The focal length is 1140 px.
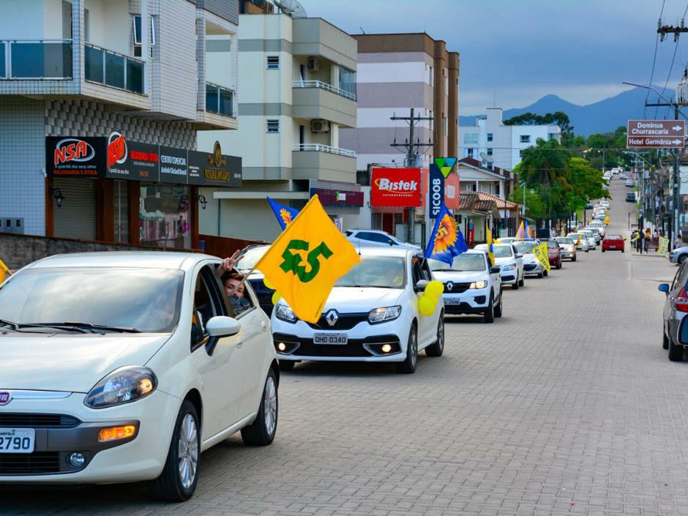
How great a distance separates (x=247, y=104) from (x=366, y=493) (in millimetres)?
46981

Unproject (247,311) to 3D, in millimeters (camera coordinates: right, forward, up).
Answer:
(-768, 9111, -426)

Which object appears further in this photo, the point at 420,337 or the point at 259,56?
the point at 259,56

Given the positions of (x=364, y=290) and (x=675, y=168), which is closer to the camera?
(x=364, y=290)

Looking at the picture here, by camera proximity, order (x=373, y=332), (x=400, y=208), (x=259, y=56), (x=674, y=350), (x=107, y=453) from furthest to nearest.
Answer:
(x=400, y=208) > (x=259, y=56) > (x=674, y=350) > (x=373, y=332) > (x=107, y=453)

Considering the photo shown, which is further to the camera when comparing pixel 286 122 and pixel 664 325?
pixel 286 122

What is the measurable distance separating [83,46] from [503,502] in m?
22.6

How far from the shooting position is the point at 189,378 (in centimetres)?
728

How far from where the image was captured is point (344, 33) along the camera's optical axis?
190 ft

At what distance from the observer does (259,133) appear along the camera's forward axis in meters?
53.3

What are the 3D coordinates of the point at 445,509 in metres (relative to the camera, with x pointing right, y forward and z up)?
(0.64, 7.22, -1.59)

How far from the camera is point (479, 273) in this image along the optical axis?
81.1 feet

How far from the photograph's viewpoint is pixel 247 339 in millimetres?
8705

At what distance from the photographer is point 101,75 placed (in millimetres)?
28841

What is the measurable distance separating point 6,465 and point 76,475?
40 centimetres

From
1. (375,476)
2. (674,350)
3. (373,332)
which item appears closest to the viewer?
(375,476)

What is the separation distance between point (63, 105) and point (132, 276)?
73.2ft

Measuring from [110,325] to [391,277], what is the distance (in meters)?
8.36

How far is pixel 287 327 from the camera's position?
14.5 meters

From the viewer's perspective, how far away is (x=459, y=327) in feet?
76.2

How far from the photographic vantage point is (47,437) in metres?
6.44

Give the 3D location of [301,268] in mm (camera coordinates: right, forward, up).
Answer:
(-439, 11926, -115)

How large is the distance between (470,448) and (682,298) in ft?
27.6
